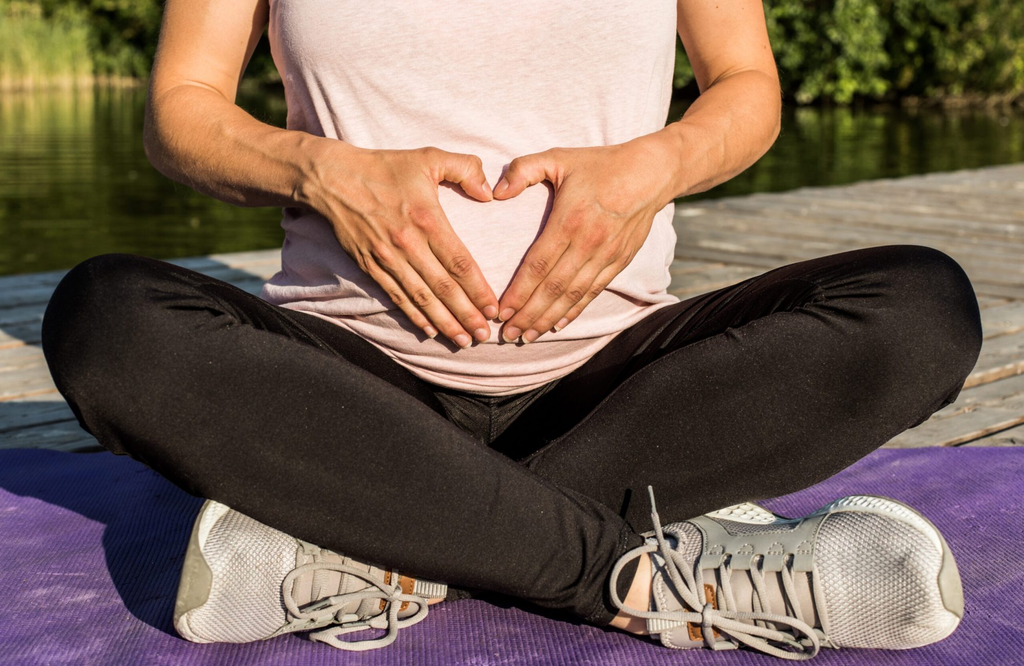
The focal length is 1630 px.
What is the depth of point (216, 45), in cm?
122.3
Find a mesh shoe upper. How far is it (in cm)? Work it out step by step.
Location: (801, 579)
Opposite edges: (613, 582), (957, 579)
Apparent size = √((957 − 613)² + (582 − 579)²) = 344 px
Physical size ≈ 22.5 cm
Distance from the camera = focal length × physical size / apparent size = 1630 × 22.5 / 344 = 106.6 cm
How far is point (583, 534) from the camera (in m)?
1.071
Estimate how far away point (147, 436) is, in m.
1.044
